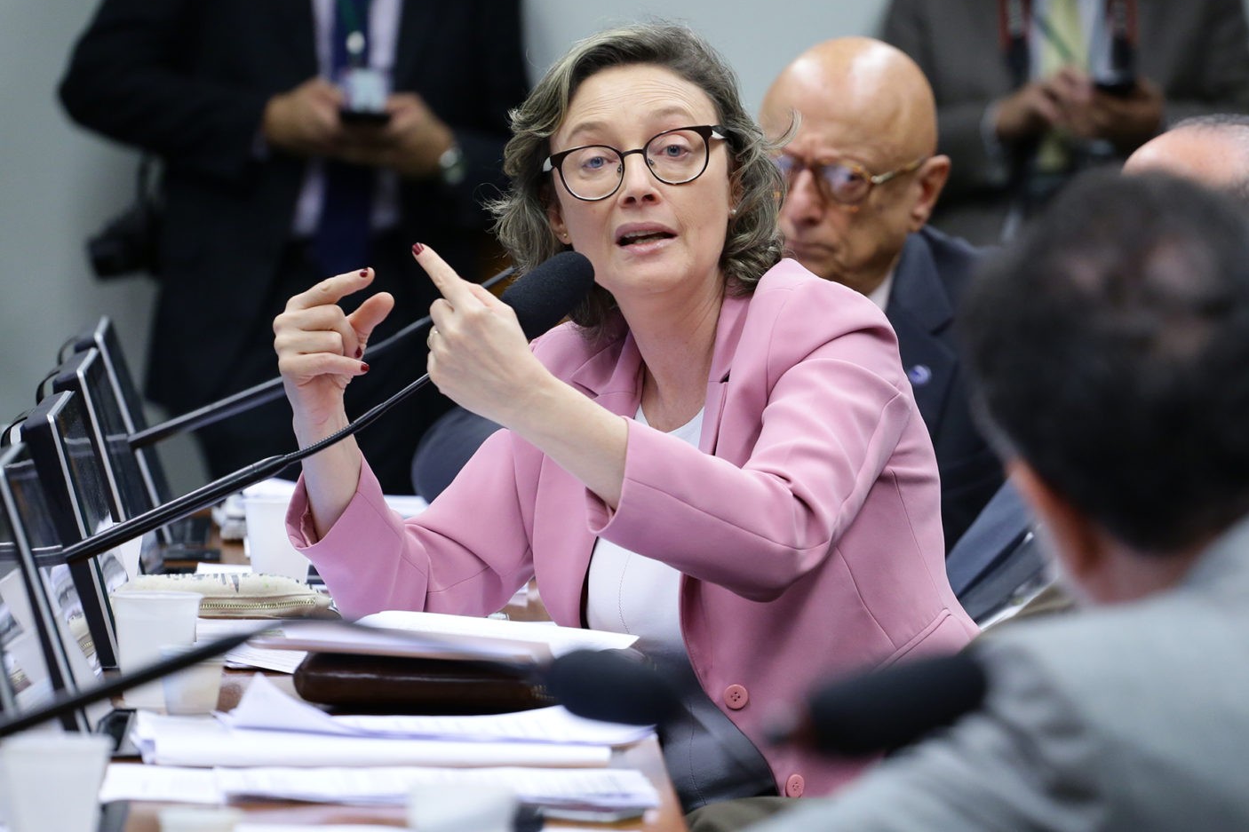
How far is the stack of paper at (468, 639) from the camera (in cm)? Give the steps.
Edges: (283, 627), (629, 647)
Physical size ≈ 23.3 cm
Apparent size = sqrt((629 - 283)^2 + (647 - 627)^2) = 347 px
Focal length ≈ 5890 px
Depth = focal length * physical size / apparent size = 5890 * 23.3 / 347 = 395.5 cm
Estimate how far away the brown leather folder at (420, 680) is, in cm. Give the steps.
Edges: (292, 683), (534, 683)
Physical size ≈ 15.9 cm
Apparent size = 534 - 292 = 242 px
Depth = focal length * physical size / apparent size = 5890 * 15.9 / 242 = 387.0 cm
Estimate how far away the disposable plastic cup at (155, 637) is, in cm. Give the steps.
Edges: (155, 592), (155, 710)
Physical size ≈ 8.1 cm
Apparent size = 710 - 592 = 118 px
Depth = focal length * physical size / apparent size = 5890 * 8.1 / 118 = 404.3 cm
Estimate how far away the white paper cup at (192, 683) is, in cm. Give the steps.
Edges: (161, 686), (221, 686)
Physical size ≈ 3.9 cm
Apparent size = 221 - 161 = 60 px
Depth = focal length * physical size / apparent size = 5890 * 3.9 / 60 = 382.9 cm
